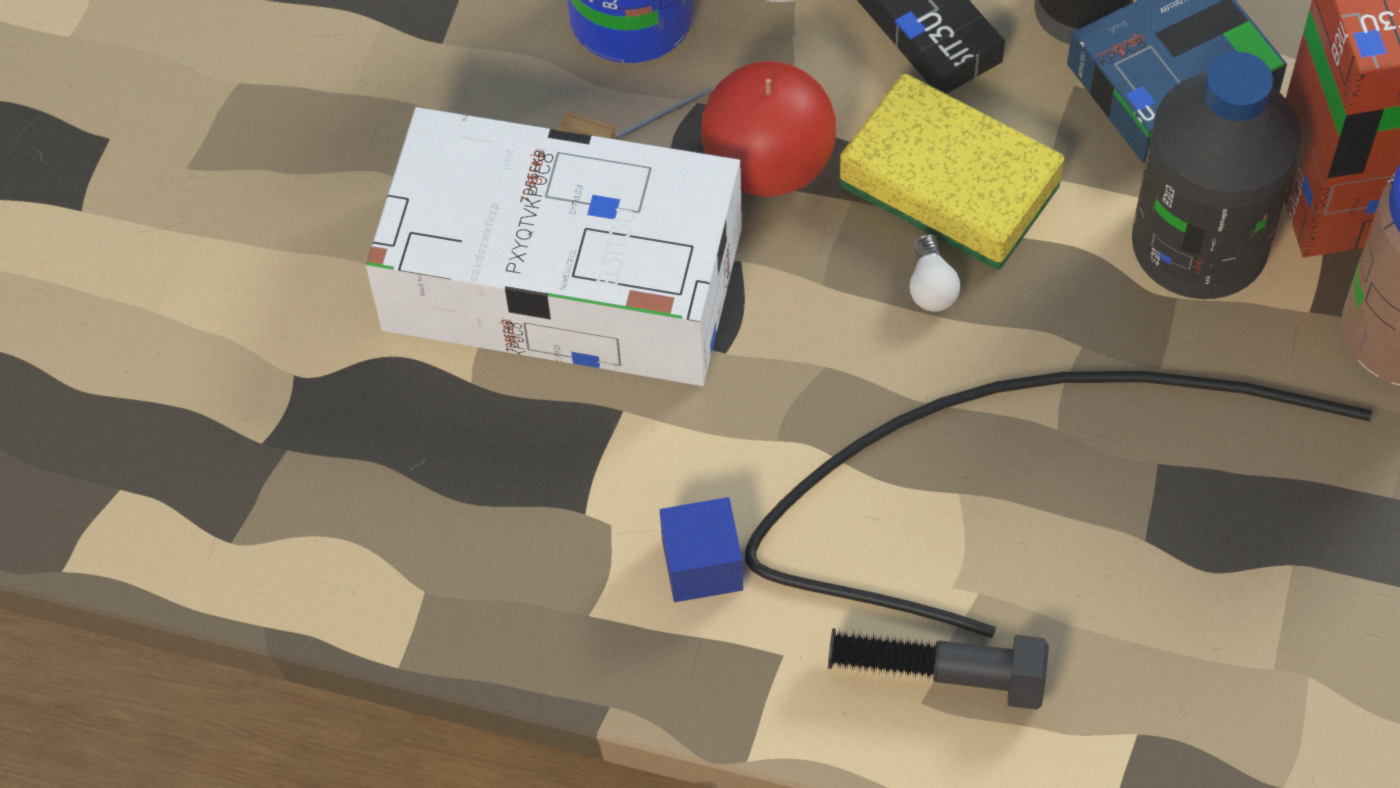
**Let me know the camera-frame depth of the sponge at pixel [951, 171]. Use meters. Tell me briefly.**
The sponge at pixel [951, 171] sits about 1.42 meters away.

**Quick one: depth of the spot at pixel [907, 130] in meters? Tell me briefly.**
Somewhere near 1.44 meters.

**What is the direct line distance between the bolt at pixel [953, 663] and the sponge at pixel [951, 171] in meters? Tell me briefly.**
Somewhere around 0.27 meters.

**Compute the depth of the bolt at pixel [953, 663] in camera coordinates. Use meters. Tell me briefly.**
I'd say 1.30 meters.

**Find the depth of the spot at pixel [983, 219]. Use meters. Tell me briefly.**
1.41 meters from the camera.

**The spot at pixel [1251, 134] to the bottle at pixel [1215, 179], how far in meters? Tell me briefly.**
Straight line: 0.03 meters.

